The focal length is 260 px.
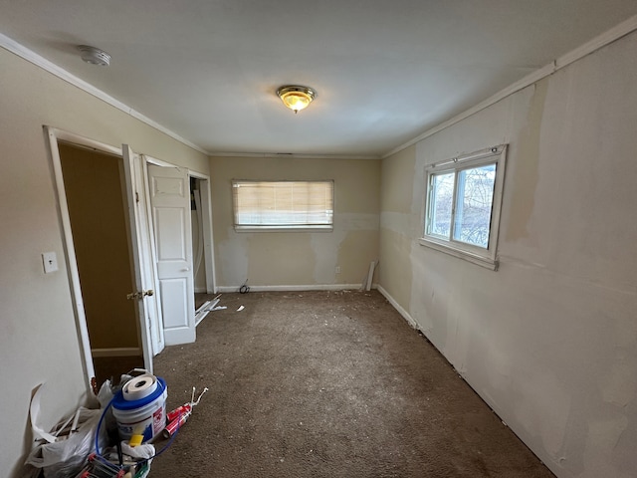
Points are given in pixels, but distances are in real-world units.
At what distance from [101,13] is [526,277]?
2.68 m

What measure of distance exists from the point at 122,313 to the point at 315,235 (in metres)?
2.89

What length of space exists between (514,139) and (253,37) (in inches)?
70.5

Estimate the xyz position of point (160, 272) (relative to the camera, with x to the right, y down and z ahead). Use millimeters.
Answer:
(-1726, 365, 2816)

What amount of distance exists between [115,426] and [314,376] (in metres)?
1.47

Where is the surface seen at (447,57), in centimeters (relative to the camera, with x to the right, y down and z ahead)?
(71, -100, 142)

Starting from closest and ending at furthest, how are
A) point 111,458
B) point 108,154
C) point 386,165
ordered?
point 111,458
point 108,154
point 386,165

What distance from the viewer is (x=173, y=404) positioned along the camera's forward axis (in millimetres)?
2031

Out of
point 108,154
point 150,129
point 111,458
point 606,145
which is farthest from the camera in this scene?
point 150,129

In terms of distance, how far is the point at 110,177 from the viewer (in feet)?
7.96

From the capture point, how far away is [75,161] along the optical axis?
7.68 ft

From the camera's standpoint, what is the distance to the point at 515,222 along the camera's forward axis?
1795mm

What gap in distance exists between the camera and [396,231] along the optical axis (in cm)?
395

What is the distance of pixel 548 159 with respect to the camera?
154 cm

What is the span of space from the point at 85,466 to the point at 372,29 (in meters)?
2.77

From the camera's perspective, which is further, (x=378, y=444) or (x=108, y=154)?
(x=108, y=154)

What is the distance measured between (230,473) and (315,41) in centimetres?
243

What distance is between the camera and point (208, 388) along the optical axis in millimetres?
2219

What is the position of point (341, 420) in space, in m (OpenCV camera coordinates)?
(0.17, 1.34, 1.90)

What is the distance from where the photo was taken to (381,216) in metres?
4.59

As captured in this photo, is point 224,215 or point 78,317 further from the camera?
point 224,215

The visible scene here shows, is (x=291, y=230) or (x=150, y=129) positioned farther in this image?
(x=291, y=230)

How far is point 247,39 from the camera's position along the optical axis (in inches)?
50.6
